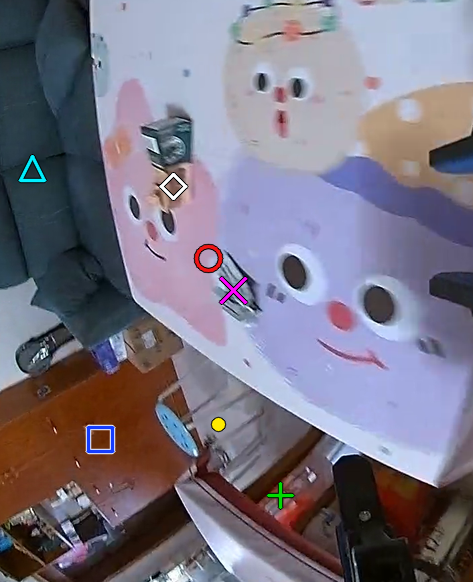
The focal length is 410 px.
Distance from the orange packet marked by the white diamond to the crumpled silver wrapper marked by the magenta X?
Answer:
Roughly 0.146 meters.
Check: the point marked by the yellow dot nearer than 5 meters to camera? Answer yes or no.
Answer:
Yes.
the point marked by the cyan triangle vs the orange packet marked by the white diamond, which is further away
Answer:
The point marked by the cyan triangle.
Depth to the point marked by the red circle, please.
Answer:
Roughly 0.541 meters.
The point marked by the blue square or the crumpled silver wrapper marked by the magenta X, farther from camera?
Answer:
The point marked by the blue square.
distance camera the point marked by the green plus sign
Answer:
Roughly 2.220 meters.
